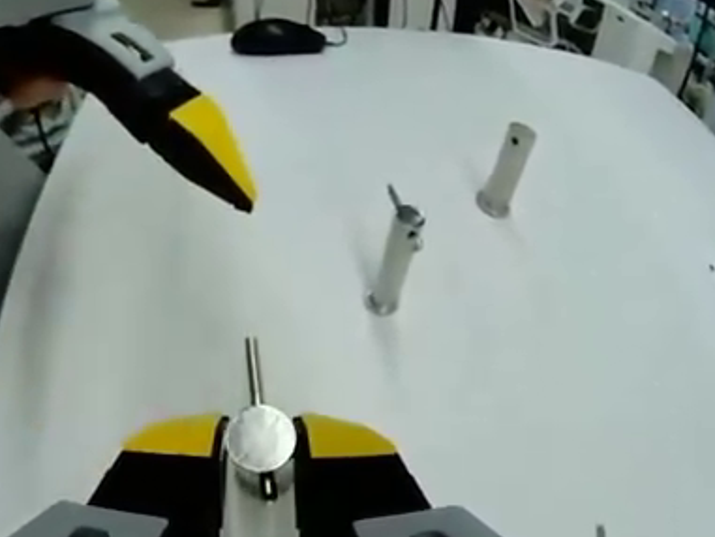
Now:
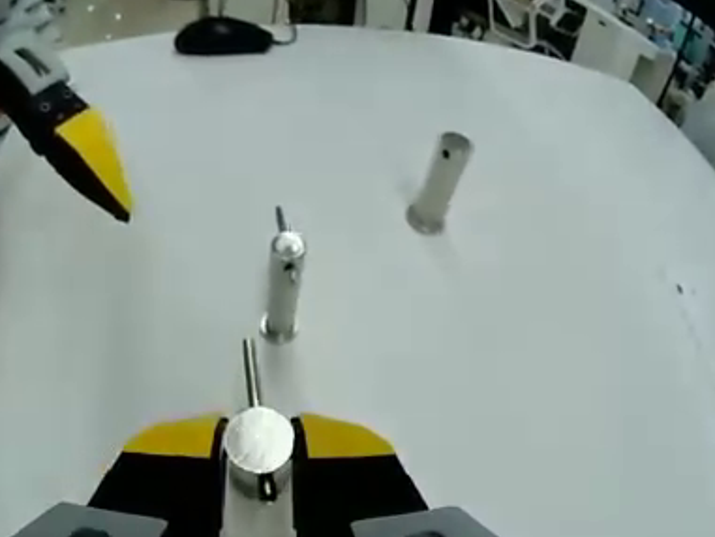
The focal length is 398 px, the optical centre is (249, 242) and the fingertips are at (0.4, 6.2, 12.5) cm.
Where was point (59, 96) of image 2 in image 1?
[168, 82]
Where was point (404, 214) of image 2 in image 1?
[474, 200]
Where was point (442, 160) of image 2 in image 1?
[511, 147]
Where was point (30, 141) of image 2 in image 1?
[130, 129]
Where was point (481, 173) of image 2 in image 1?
[535, 164]
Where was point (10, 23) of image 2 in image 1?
[97, 8]
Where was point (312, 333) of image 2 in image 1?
[408, 309]
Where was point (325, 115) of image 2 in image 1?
[389, 111]
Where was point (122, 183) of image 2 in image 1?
[245, 171]
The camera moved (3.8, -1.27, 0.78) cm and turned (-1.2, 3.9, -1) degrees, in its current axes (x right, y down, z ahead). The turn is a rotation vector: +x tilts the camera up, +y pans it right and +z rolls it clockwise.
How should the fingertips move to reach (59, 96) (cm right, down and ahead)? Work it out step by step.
Same point in image 1: (168, 82)
Lens distortion: too large to triangulate
Estimated depth: about 14.5 cm
Right of the camera: about -7.9 cm
Down from the camera: about -6.1 cm
From the fingertips = (right, down, depth) - fingertips = (-7.9, -6.1, 14.5) - (0.4, 6.2, 12.5) = (-8.3, -12.3, 2.0) cm
Is that point where the fingertips would close? no
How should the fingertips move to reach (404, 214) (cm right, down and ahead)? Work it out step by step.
Same point in image 1: (474, 200)
Lens distortion: too large to triangulate
Estimated depth: about 24.3 cm
Right of the camera: about 10.0 cm
Down from the camera: about -1.8 cm
From the fingertips = (right, down, depth) - fingertips = (10.0, -1.8, 24.3) - (0.4, 6.2, 12.5) = (9.6, -8.0, 11.8) cm
Is that point where the fingertips would close? no
